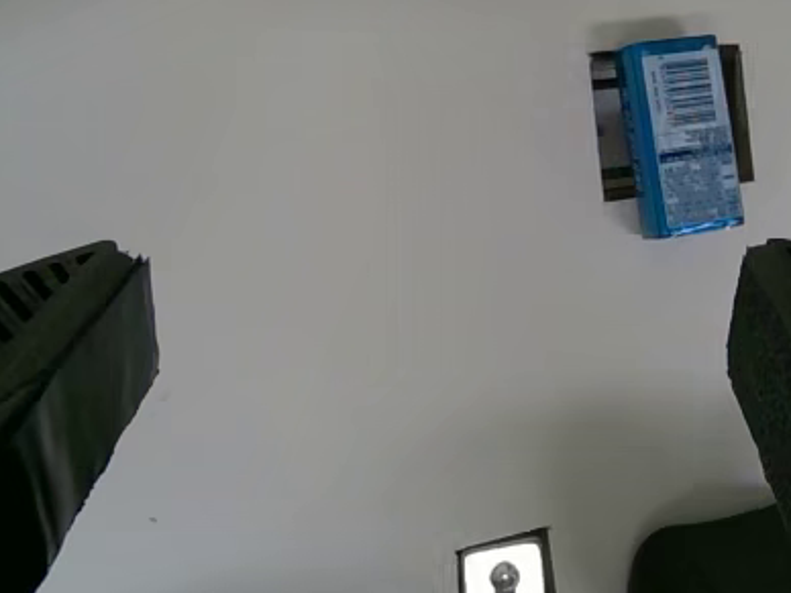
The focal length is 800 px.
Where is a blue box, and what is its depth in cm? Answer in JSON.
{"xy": [671, 82], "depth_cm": 30.7}
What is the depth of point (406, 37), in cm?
30.0
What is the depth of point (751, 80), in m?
0.341
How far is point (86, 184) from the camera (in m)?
0.269
